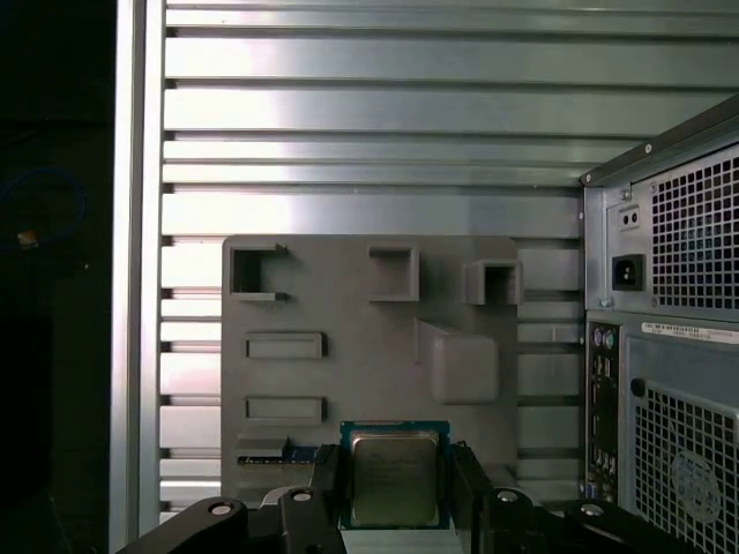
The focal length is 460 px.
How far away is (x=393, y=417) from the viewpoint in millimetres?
336

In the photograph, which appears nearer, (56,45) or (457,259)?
(457,259)

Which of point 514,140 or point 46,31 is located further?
point 46,31

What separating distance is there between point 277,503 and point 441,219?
0.874 feet

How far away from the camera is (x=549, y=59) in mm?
349

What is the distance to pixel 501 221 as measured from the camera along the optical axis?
0.35 m

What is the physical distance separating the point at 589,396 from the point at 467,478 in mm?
247

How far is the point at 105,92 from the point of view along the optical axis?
1190 mm

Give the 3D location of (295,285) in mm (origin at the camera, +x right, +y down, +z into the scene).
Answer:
(-55, 2, 336)

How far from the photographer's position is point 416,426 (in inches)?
6.05

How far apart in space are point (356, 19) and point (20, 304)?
1.26 meters

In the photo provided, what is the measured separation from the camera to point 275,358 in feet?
1.10

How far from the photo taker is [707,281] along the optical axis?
0.23 meters

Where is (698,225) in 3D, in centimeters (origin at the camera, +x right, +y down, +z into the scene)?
(17.5, -3.1, 24.1)

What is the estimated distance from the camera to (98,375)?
1.19 m

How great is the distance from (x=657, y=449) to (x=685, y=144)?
0.17 m

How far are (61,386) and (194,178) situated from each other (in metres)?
1.13

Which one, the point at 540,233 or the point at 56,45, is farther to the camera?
the point at 56,45

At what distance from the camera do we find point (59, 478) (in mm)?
1178

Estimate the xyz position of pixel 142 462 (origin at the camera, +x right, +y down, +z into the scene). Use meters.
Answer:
(-0.171, 0.135, 0.340)

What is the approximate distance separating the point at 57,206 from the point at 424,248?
1.23m
